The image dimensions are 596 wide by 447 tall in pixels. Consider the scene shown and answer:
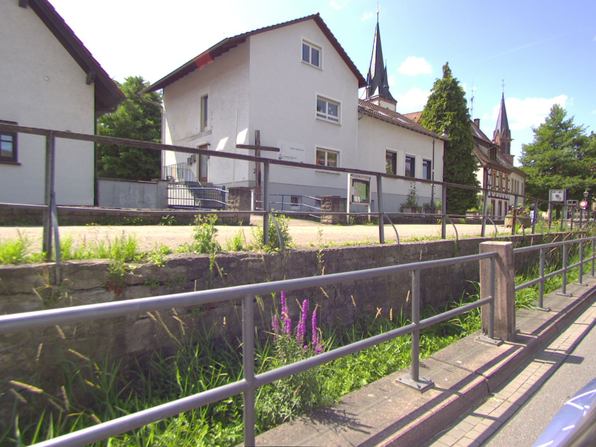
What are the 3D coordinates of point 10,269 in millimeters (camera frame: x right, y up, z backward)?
(-1889, -295, -2356)

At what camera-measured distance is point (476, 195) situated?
31.5 metres

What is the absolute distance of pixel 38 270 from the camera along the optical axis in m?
2.43

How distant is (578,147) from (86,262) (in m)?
58.5

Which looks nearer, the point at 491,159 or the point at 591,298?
the point at 591,298

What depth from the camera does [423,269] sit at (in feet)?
18.6

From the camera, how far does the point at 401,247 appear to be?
206 inches

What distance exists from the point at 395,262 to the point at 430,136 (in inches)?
1055

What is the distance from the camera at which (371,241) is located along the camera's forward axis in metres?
5.28

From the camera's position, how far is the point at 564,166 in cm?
4776

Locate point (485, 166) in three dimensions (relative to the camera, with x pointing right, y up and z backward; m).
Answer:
(17.52, 5.11, -35.36)

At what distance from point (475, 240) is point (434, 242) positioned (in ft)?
5.54

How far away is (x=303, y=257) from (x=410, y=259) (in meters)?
2.10

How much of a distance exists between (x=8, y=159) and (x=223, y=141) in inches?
368

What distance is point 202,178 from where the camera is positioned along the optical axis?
19779 millimetres

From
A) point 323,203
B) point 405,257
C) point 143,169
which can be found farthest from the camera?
point 143,169

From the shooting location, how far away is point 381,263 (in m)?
4.93

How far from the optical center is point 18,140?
10.2m

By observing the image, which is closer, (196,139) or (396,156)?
(196,139)

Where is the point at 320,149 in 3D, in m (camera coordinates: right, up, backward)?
(1.19, 3.87, -20.08)

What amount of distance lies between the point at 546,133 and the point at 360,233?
178 feet

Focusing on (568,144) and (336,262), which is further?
(568,144)

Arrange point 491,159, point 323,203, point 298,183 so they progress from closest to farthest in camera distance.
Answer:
point 323,203 → point 298,183 → point 491,159
